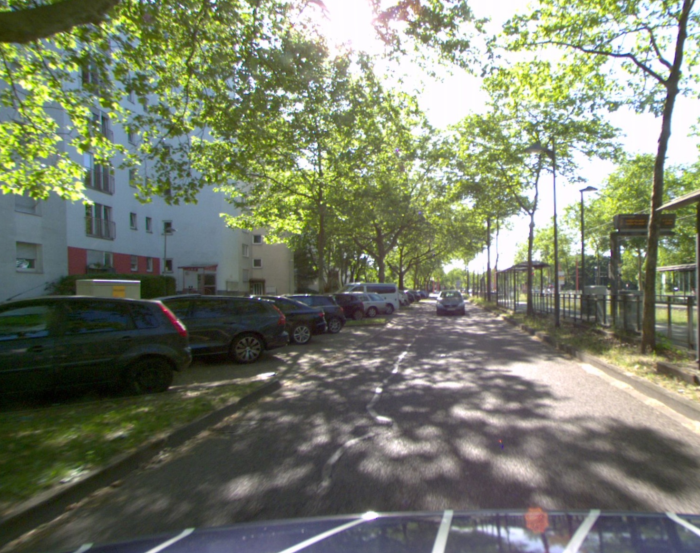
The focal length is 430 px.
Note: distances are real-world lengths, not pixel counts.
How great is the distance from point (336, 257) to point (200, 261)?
18773 mm

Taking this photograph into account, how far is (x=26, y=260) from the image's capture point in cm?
2480

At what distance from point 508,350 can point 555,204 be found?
5.61 m

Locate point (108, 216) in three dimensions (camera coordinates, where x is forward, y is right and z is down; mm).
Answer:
(30342, -13849, -3499)

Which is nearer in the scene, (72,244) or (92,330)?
(92,330)

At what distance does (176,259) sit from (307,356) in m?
26.1

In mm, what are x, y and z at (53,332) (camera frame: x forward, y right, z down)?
(6602, -3660, 751)

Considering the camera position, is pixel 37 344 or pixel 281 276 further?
pixel 281 276

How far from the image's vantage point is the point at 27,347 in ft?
25.3

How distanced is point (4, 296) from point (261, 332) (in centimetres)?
1800

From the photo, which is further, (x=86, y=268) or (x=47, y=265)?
(x=86, y=268)

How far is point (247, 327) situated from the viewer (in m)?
9.96

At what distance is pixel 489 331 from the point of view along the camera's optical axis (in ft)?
51.1

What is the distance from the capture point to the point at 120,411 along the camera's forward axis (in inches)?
259

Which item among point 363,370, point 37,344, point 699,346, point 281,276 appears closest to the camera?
point 699,346

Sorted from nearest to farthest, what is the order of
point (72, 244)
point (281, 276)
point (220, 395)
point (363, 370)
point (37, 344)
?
point (220, 395) → point (37, 344) → point (363, 370) → point (72, 244) → point (281, 276)

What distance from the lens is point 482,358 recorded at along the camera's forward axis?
385 inches

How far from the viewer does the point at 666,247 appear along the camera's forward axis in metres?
57.6

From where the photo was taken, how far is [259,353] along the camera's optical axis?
10.0 m

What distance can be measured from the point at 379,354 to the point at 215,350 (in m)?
4.01

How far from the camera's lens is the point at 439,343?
521 inches

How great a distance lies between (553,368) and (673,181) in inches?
1126

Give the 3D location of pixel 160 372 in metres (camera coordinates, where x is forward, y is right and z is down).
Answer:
(7.18, -2.66, 1.44)
